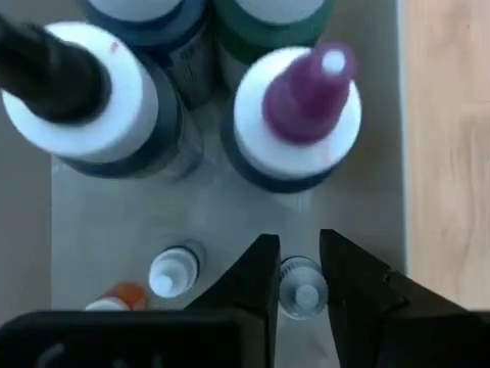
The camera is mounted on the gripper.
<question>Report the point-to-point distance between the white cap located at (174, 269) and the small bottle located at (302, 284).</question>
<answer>6.1 centimetres</answer>
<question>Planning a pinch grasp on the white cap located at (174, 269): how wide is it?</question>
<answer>1.9 centimetres</answer>
